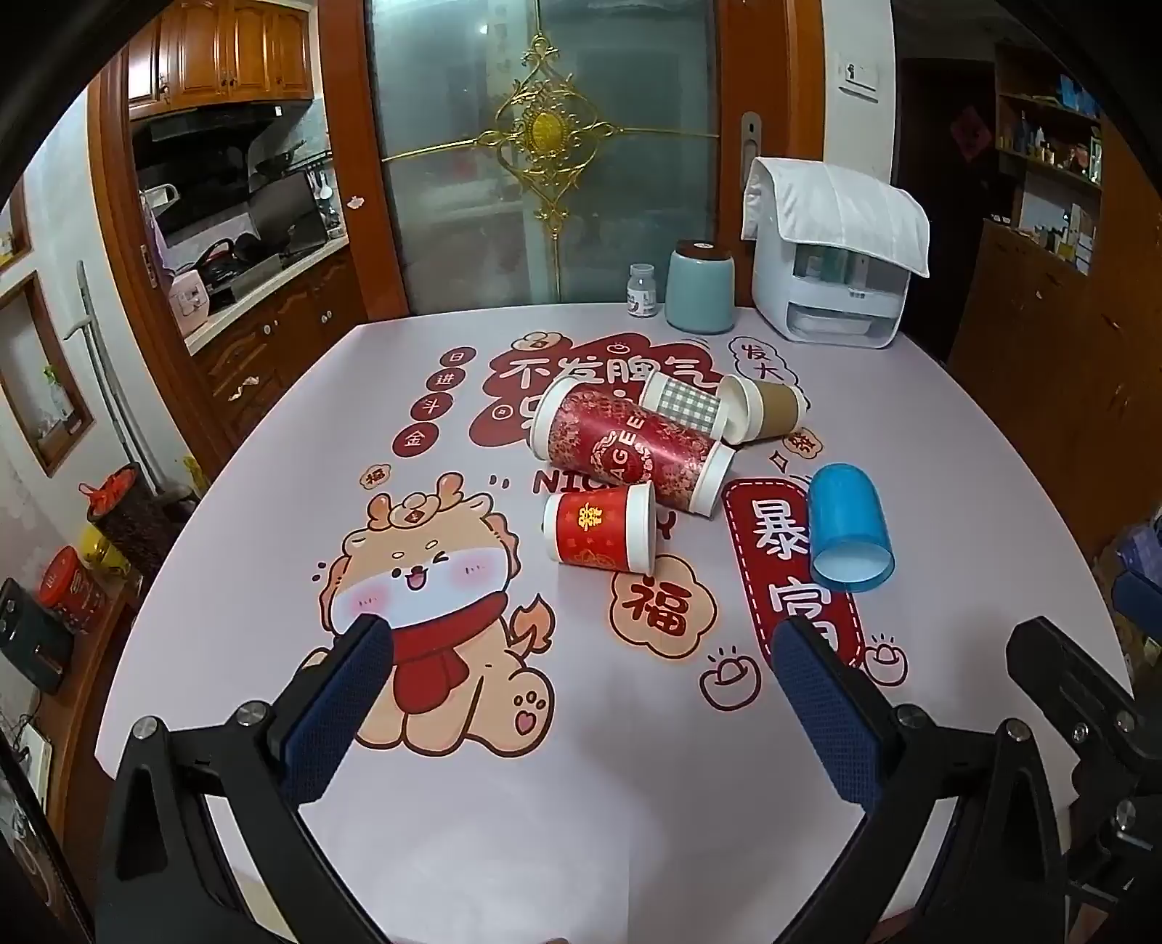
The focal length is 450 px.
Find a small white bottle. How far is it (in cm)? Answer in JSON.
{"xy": [641, 289], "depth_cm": 68.1}
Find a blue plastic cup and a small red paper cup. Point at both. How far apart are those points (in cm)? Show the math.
Blue plastic cup: at (848, 527), depth ≈ 29.3 cm
Small red paper cup: at (600, 527), depth ≈ 31.3 cm
Offset across the image ≈ 18.8 cm
Depth offset = 31.3 − 29.3 = 2.0 cm
Distance = √(offset across the image² + depth offset²) = √(18.8² + 2.0²) = 18.9 cm
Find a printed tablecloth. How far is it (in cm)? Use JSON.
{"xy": [240, 582], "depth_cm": 34.9}
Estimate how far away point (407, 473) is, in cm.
45.0
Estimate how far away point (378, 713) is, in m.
0.267
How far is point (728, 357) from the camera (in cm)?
60.3
